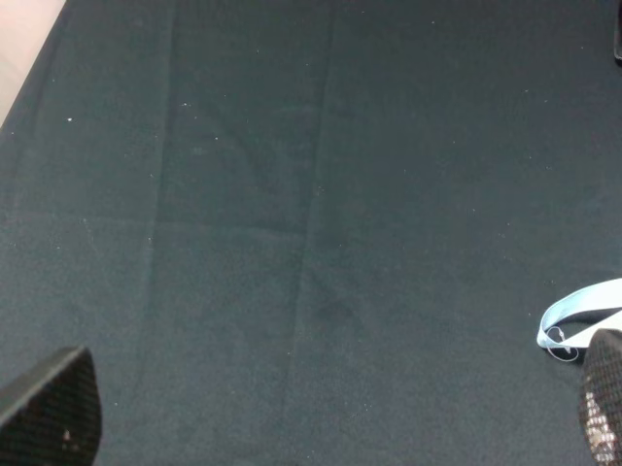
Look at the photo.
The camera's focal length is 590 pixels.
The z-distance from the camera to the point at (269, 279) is 380 millimetres.
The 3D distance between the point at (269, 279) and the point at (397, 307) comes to 84 millimetres.
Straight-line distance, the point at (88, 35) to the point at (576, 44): 408 millimetres.
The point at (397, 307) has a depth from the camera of 374 millimetres.
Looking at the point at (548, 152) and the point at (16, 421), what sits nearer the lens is the point at (16, 421).
